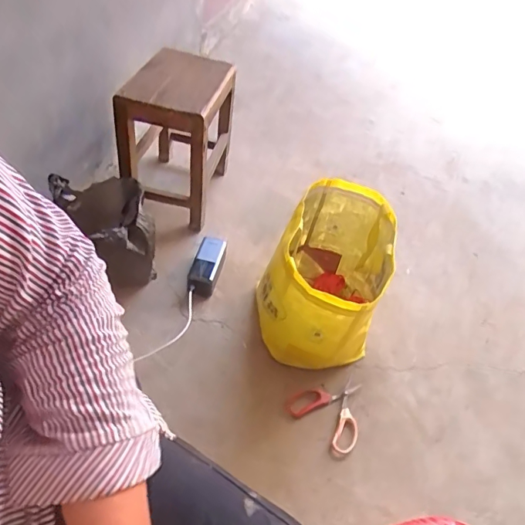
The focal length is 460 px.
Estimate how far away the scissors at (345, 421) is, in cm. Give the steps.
Edges: (349, 378), (349, 453)
Real size across the line of sight ≈ 13.7 cm
Apparent size = 453 - 378 = 75 px
Depth = focal length × real size / apparent size = 460 × 13.7 / 75 = 84.0 cm
